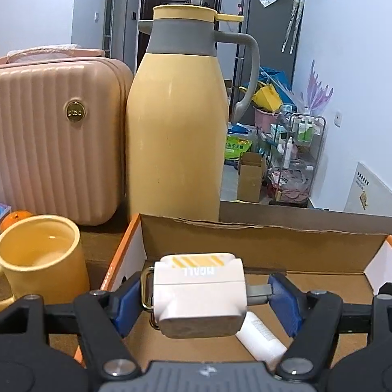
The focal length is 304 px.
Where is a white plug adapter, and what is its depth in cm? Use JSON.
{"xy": [198, 301], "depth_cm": 13.1}
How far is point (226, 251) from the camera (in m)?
0.370
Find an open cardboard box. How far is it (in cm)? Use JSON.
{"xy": [263, 243], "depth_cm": 36.4}
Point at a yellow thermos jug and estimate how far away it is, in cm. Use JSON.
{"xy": [179, 128], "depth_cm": 35.5}
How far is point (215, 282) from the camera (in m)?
0.137
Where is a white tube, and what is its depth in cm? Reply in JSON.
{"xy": [259, 340], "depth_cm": 25.4}
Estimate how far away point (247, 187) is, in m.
2.128
